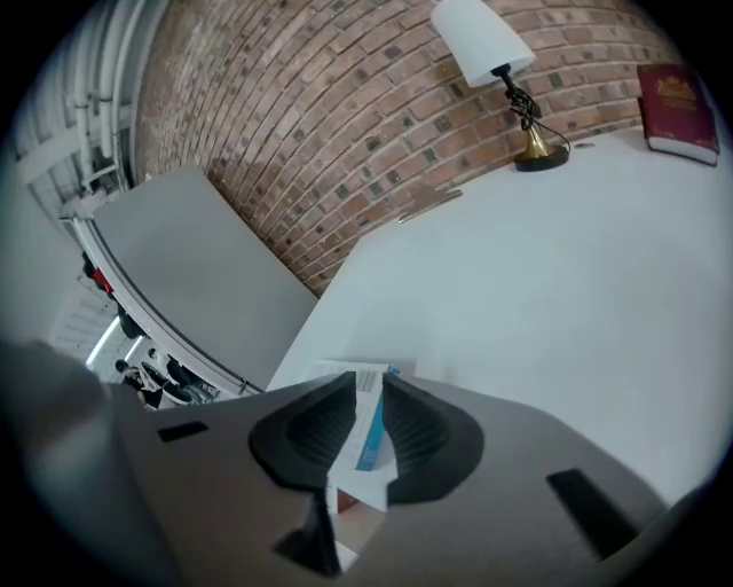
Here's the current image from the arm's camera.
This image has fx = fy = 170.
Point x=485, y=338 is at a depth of 12.9 cm.
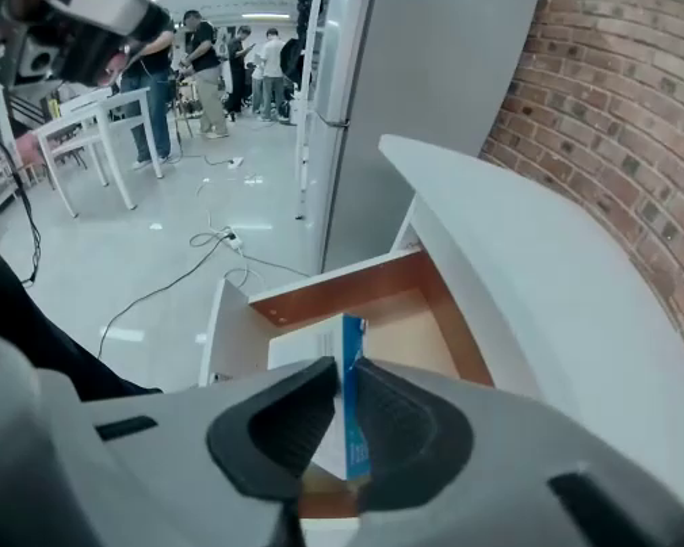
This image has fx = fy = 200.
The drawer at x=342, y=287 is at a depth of 31.3 cm.
